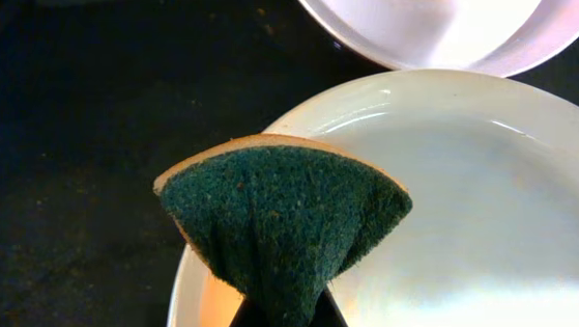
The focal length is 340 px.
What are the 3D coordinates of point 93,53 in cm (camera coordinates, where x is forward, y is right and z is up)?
(14.3, -8.4, 4.7)

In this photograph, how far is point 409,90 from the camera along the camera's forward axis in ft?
0.433

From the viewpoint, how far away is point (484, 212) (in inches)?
5.42

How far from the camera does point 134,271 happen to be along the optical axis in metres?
0.128

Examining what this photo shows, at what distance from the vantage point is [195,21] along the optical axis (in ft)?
0.509

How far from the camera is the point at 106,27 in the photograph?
147mm

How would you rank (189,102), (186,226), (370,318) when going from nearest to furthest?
(186,226) → (370,318) → (189,102)

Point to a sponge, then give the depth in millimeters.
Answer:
(282, 221), 72 millimeters

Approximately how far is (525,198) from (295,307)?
122 mm

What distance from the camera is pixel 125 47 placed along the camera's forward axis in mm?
146

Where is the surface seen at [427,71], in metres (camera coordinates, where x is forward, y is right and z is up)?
(0.132, 0.054, 0.036)

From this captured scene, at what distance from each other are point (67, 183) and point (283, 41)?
111mm

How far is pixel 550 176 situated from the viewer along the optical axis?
0.140 meters

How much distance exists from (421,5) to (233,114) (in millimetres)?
108

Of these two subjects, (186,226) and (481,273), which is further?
(481,273)

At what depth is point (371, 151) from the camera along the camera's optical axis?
135 mm

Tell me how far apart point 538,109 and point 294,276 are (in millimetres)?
129

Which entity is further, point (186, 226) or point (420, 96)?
point (420, 96)
